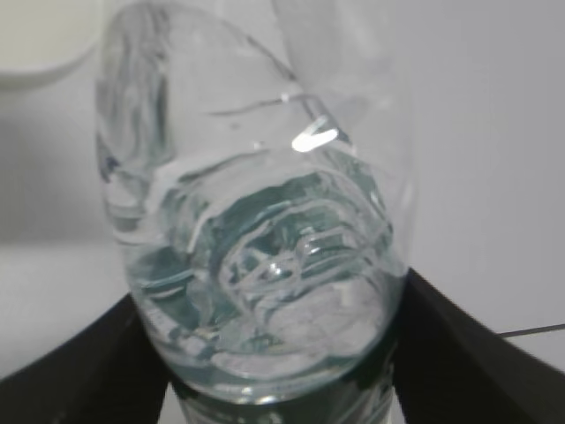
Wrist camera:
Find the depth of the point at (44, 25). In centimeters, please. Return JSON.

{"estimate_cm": 24.1}

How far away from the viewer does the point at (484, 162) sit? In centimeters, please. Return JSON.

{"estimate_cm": 32.0}

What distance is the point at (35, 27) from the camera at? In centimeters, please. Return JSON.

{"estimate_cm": 23.6}

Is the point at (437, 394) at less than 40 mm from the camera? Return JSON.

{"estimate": false}

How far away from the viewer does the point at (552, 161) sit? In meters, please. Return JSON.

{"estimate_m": 0.317}

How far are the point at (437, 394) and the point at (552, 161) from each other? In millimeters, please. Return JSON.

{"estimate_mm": 293}

